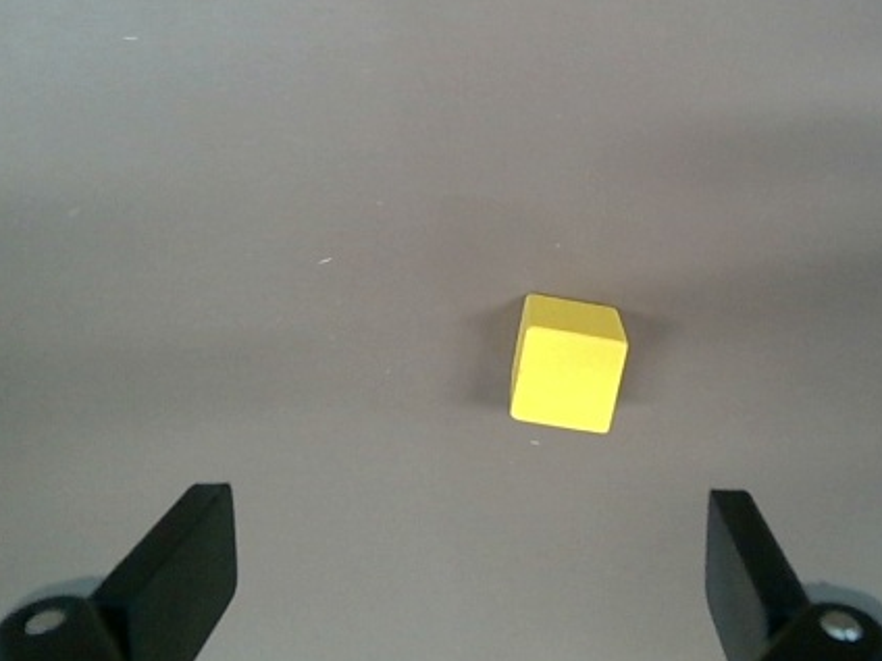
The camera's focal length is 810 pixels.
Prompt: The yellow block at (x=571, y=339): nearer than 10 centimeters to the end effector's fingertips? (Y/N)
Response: N.

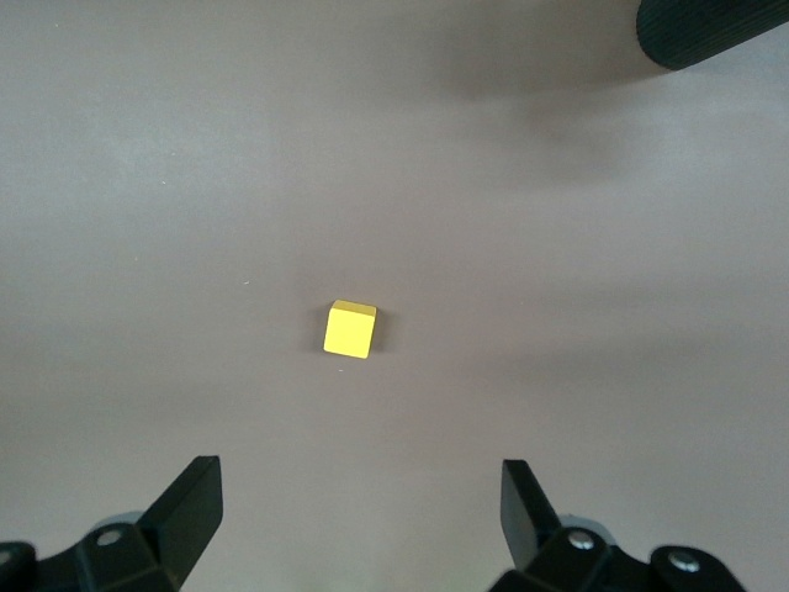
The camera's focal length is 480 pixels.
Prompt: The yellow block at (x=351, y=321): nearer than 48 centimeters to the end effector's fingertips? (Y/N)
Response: Y.

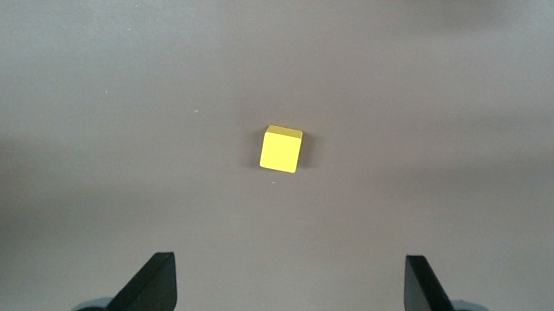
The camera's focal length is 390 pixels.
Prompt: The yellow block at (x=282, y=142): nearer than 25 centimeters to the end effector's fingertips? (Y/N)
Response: N.

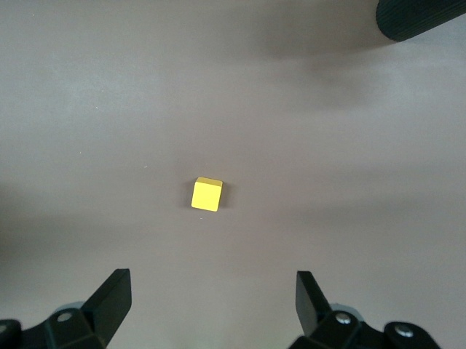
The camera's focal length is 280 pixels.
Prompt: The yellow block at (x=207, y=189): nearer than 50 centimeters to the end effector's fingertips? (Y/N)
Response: Y.

